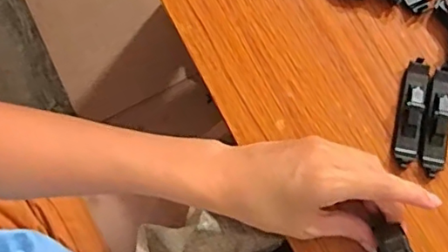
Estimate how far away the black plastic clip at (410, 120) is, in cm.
40.5
